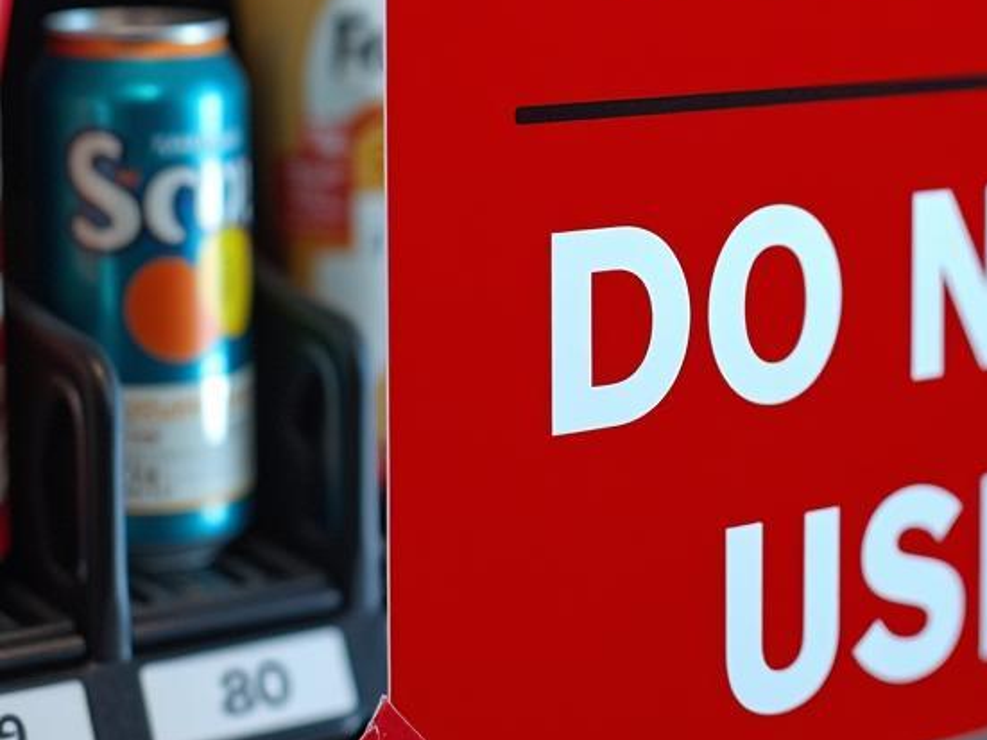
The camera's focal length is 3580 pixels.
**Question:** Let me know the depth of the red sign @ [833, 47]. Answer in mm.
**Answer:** 739 millimetres

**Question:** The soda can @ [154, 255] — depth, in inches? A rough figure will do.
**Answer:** 30 inches

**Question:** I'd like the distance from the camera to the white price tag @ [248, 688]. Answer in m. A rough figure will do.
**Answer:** 0.74 metres

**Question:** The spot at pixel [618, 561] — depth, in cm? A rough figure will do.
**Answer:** 72 centimetres

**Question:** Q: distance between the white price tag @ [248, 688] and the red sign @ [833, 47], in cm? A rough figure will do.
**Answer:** 18 centimetres

